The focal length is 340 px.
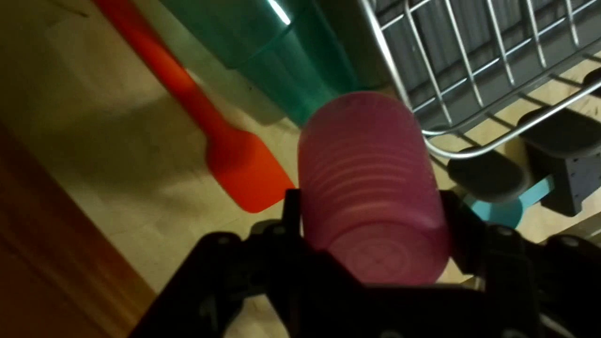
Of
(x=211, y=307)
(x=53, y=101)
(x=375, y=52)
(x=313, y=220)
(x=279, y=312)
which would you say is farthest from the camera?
(x=53, y=101)

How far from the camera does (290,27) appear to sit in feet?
0.713

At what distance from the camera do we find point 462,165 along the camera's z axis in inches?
10.24

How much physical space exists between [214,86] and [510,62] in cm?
26.7

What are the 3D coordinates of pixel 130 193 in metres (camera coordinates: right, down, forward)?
(-0.161, 0.022, 0.323)

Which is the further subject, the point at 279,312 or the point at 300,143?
the point at 300,143

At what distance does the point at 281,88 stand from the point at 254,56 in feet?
0.105

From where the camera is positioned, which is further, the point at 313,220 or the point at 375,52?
the point at 375,52

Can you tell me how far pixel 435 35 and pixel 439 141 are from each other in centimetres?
10.0

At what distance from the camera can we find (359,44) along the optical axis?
22.2 cm

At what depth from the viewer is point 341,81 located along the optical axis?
255 millimetres

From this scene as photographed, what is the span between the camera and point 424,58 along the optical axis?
11.72 inches

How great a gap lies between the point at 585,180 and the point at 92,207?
496 millimetres

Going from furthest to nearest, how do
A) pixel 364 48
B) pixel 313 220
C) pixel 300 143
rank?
pixel 364 48
pixel 300 143
pixel 313 220

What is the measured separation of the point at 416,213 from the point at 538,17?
0.284 m

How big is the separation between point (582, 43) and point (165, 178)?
0.399 metres

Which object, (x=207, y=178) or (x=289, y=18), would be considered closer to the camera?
(x=289, y=18)

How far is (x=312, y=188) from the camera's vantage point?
14.8 cm

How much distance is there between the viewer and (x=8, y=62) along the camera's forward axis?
0.858 ft

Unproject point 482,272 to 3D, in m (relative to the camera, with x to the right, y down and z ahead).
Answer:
(0.049, 0.028, 0.094)

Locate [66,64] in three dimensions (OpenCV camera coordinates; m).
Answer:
(-0.184, -0.082, 0.269)

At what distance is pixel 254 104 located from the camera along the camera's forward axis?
308 millimetres

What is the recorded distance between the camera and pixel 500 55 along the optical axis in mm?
310
